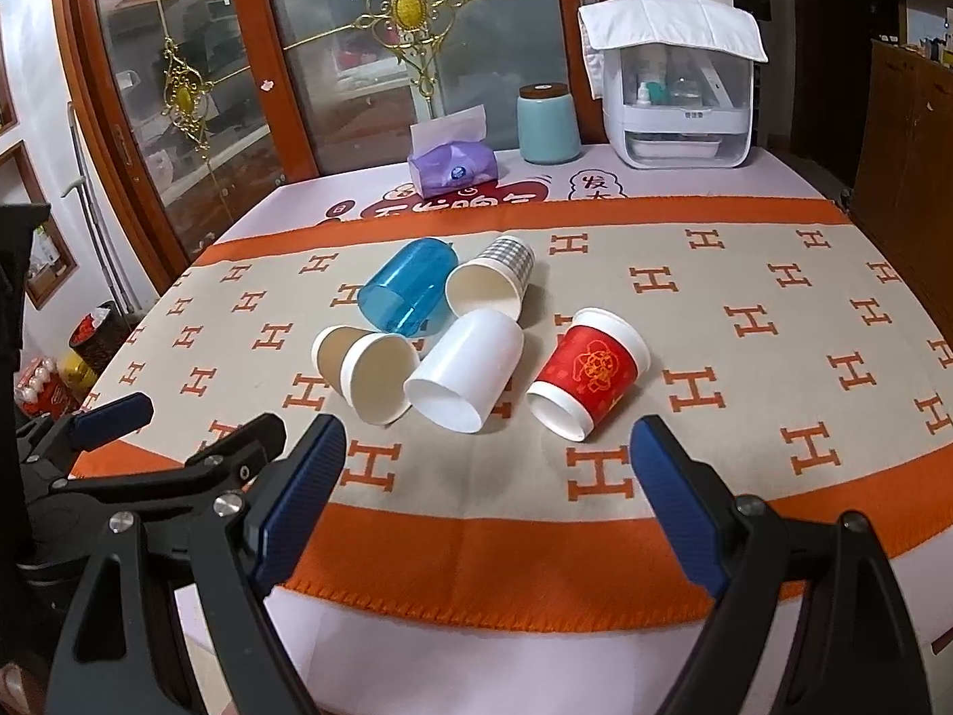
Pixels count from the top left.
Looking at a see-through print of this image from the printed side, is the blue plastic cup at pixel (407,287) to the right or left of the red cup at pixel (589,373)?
Left.
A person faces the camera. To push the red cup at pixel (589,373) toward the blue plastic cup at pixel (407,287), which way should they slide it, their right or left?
Right.
